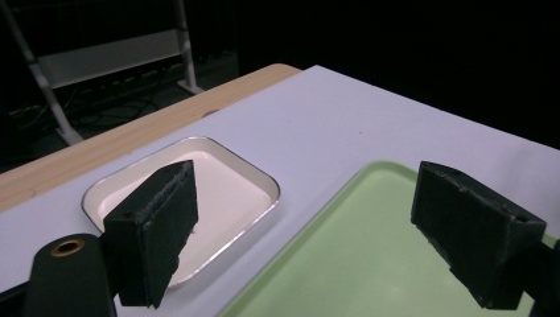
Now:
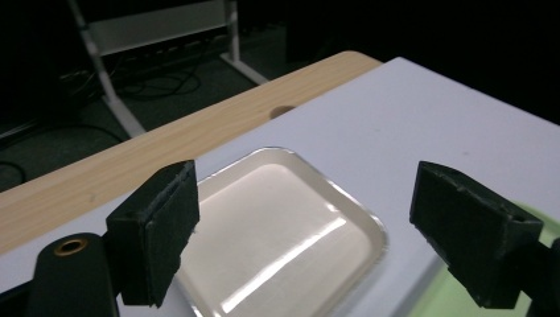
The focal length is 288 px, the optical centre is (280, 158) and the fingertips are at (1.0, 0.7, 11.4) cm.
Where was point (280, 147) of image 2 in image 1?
[203, 136]
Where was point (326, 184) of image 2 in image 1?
[239, 161]
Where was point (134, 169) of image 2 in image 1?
[74, 168]
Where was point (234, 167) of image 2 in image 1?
[159, 155]
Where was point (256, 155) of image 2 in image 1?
[180, 144]
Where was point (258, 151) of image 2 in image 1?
[182, 140]
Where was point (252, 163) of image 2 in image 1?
[177, 151]
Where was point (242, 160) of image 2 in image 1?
[166, 149]
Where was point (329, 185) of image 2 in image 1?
[241, 162]
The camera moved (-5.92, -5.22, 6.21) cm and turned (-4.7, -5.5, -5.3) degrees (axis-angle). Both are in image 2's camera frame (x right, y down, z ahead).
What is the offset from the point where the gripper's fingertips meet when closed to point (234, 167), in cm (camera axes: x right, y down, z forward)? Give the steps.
Match in image 1: (159, 155)
Lens distortion: small
Corrected for the turn = (159, 155) rotated by (4.7, 5.5, 5.3) degrees = (192, 122)
Shift in y = 122 − 167 = -45 px
Pixels from centre = 122 − 158 = -36 px
Depth = (focal length × move down − pixels from centre × move ahead) / shift = (288 × (-5.22) − (-36) × 6.21) / (-45) = (-1503.36 − (-223.56)) / (-45) = -1279.8 / (-45) = 28.4 cm
Right of the camera = (x − centre x) × depth / focal length = (234 − 280) × 28.4 / 288 = -4.5 cm
Down from the camera = (y − centre y) × depth / focal length = (167 − 158) × 28.4 / 288 = 0.9 cm
Offset = (right, down, depth) − fingertips = (-4.5, 0.9, 28.4) − (1.0, 0.7, 11.4) = (-5.5, 0.2, 17.0) cm
Would closing now pinch that exact spot? no
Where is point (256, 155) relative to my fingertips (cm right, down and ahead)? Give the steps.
Match in image 1: (180, 144)
Lens distortion: small
Corrected for the turn = (180, 144) rotated by (4.7, 5.5, 5.3) degrees = (212, 113)
Shift in x = 212 − 256 = -44 px
Pixels from centre = 212 − 280 = -68 px
Depth = (focal length × move right − pixels from centre × move ahead) / shift = (288 × (-5.92) − (-68) × 6.21) / (-44) = (-1704.96 − (-422.28)) / (-44) = -1282.68 / (-44) = 29.2 cm
Right of the camera = (x − centre x) × depth / focal length = (256 − 280) × 29.2 / 288 = -2.4 cm
Down from the camera = (y − centre y) × depth / focal length = (155 − 158) × 29.2 / 288 = -0.3 cm
Offset = (right, down, depth) − fingertips = (-2.4, -0.3, 29.2) − (1.0, 0.7, 11.4) = (-3.4, -1.0, 17.8) cm
Would closing now pinch that exact spot? no
